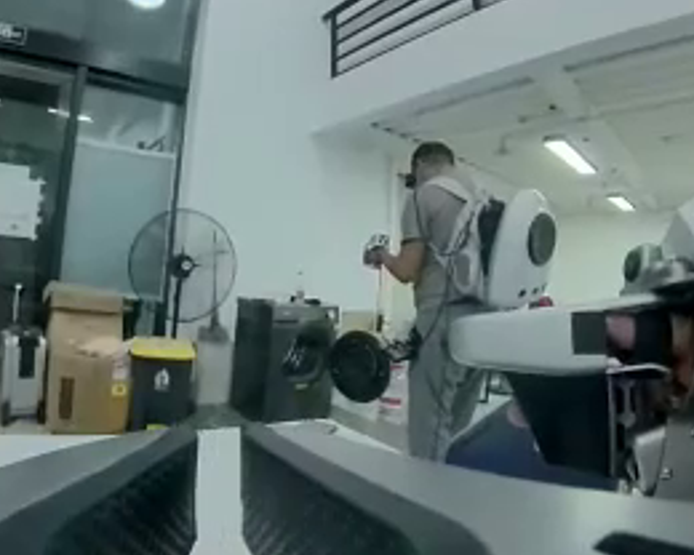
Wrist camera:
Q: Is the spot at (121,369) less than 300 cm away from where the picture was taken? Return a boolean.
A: true
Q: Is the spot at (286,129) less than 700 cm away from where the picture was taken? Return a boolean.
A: true
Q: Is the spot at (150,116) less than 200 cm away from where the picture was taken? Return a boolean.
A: false
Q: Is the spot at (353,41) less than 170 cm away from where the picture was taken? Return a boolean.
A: false
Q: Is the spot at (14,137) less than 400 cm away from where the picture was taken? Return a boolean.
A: true
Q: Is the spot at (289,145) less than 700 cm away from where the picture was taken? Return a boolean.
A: true
